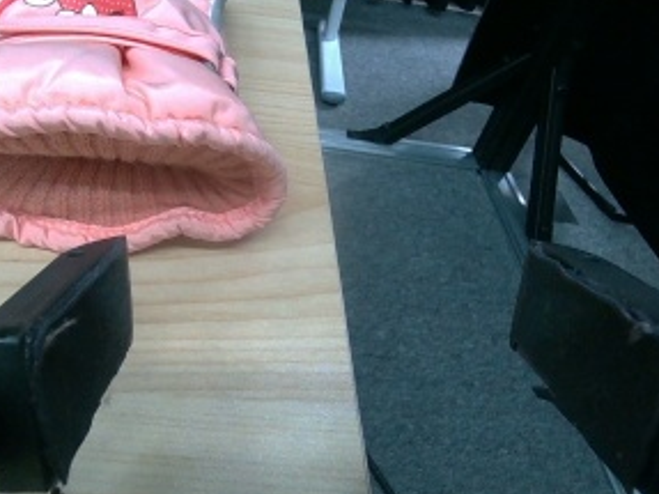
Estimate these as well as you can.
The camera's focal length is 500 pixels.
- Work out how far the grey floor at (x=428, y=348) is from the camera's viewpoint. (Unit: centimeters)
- About 91.0 cm from the camera.
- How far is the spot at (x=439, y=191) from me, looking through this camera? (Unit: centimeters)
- 124.0 cm from the camera.
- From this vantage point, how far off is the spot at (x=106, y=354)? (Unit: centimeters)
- Maybe 8.2 cm.
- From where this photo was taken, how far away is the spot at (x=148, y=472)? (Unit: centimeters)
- Close to 10.8 cm.
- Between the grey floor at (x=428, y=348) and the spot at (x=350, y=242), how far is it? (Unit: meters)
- roughly 0.267 m
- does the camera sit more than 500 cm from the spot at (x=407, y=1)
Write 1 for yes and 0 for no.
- 0
